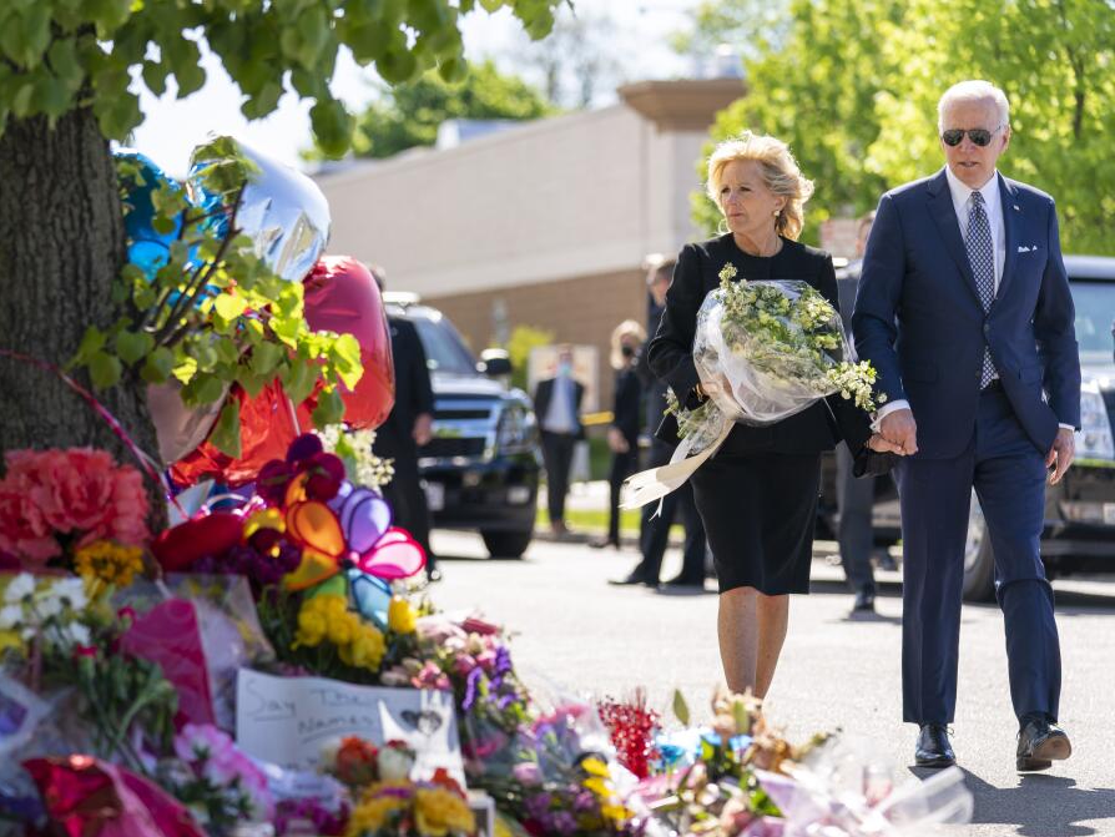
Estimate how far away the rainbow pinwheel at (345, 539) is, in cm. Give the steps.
Edge pixels: (282, 513), (421, 548)
True span ~ 33.6 cm
Apparent span = sqrt((421 - 282)**2 + (548 - 513)**2) = 143 px
Focal length ~ 5230 px
Distance = focal length * true span / apparent span = 5230 * 33.6 / 143 = 1228.9 cm
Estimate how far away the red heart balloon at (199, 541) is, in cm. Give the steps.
Edge pixels: (155, 559), (244, 518)
True span ~ 22.1 cm
Apparent span = sqrt((244 - 155)**2 + (559 - 518)**2) = 98 px
Distance = focal length * true span / apparent span = 5230 * 22.1 / 98 = 1179.4 cm
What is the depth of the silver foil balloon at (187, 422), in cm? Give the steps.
Edge pixels: (171, 379), (171, 466)
True span ~ 22.2 cm
Apparent span = 466 - 379 = 87 px
Distance = focal length * true span / apparent span = 5230 * 22.2 / 87 = 1334.6 cm
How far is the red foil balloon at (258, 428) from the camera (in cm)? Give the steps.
Edge pixels: (179, 487), (282, 387)
True span ~ 37.6 cm
Apparent span = sqrt((282 - 179)**2 + (487 - 387)**2) = 144 px
Distance = focal length * true span / apparent span = 5230 * 37.6 / 144 = 1365.6 cm
